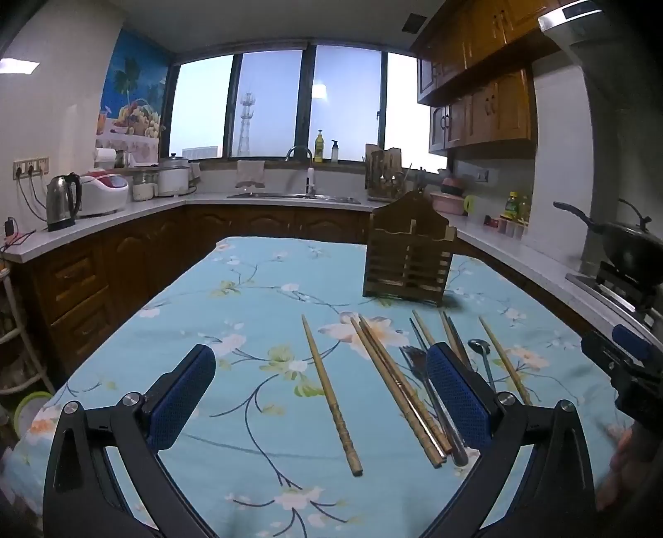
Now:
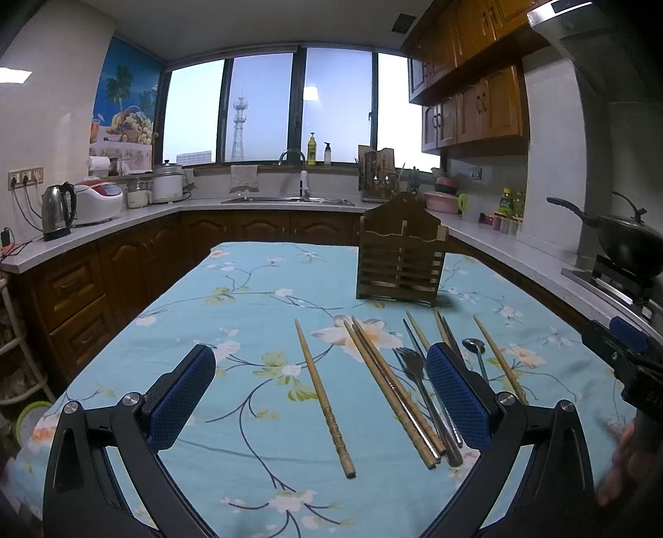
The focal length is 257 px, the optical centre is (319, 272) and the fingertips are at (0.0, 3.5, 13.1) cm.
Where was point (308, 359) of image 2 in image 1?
[314, 355]
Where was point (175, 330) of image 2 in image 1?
[180, 322]
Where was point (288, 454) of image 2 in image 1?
[294, 450]
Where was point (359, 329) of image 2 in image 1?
[365, 326]
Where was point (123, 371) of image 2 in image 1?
[125, 363]
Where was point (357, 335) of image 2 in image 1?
[364, 332]
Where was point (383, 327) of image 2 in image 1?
[390, 325]
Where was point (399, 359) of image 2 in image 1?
[405, 358]
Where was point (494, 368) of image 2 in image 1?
[499, 369]
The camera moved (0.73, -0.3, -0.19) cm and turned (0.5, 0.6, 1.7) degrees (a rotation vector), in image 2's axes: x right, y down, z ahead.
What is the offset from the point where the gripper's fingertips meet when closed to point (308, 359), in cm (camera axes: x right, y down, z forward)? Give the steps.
Match in image 1: (314, 355)
Lens distortion: small
With the camera's turn undone = (314, 355) rotated by (-0.5, -0.6, -1.7) degrees = (314, 358)
Parallax in x = 314 - 308 = 6 px, too small to triangulate
Depth ≈ 27.6 cm
Right of the camera ≈ -1.3 cm
Down from the camera ≈ 9.8 cm
From the fingertips = (right, down, depth) - fingertips = (-1.3, 9.8, 27.6) - (0.0, 3.5, 13.1) = (-1.3, 6.3, 14.5) cm
If I closed now, would that point be between the fingertips? no
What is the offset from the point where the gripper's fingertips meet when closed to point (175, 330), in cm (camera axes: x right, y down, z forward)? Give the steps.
Match in image 1: (180, 322)
Lens distortion: too large to triangulate
Depth ≈ 30.0 cm
Right of the camera ≈ -19.3 cm
Down from the camera ≈ 7.8 cm
From the fingertips = (right, down, depth) - fingertips = (-19.3, 7.8, 30.0) - (0.0, 3.5, 13.1) = (-19.3, 4.3, 16.9) cm
If I closed now, would that point be between the fingertips? no
